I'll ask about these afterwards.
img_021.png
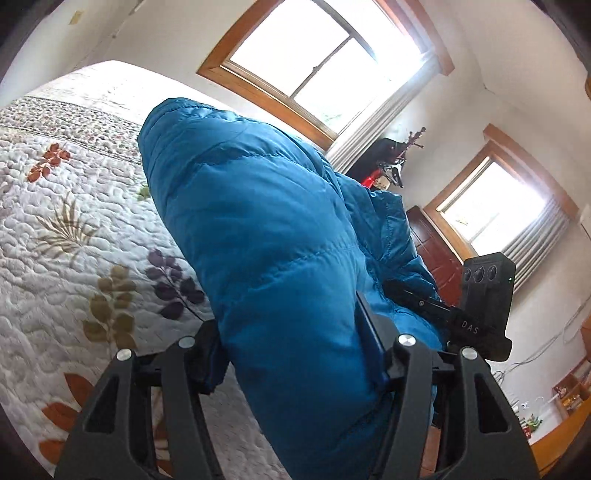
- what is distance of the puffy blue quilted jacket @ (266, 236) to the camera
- Around 0.09 m
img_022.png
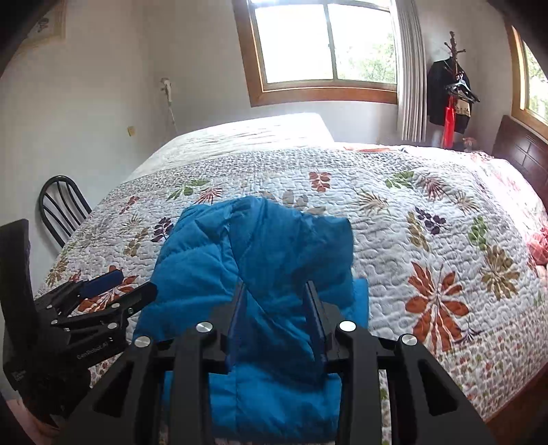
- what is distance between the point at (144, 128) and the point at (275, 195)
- Around 1.87 m
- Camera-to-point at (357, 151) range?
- Around 0.65 m
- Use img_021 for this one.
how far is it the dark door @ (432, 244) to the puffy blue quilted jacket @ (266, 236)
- Around 2.64 m
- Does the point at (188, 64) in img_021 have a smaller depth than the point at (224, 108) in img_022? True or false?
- True
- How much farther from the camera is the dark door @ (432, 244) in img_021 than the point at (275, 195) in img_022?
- 1.78 m
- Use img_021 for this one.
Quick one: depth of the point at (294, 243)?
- Around 0.10 m
